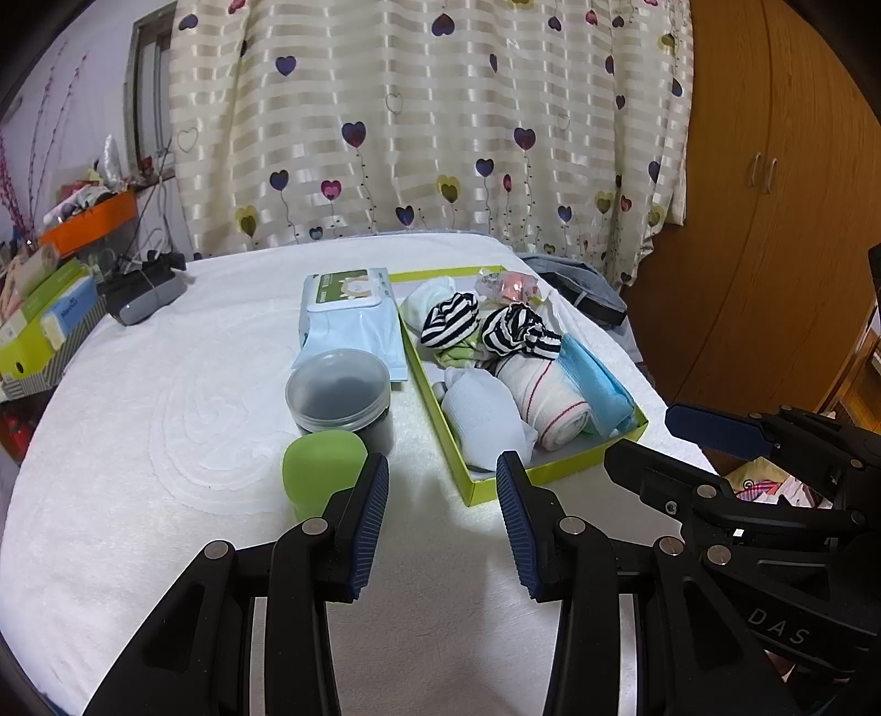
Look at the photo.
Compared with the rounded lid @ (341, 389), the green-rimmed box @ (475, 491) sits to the right in the photo.
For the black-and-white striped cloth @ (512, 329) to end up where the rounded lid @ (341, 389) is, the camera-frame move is 11.7 cm to the left, 4.3 cm down and 4.0 cm back.
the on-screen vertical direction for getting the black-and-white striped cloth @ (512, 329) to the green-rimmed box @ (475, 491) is down
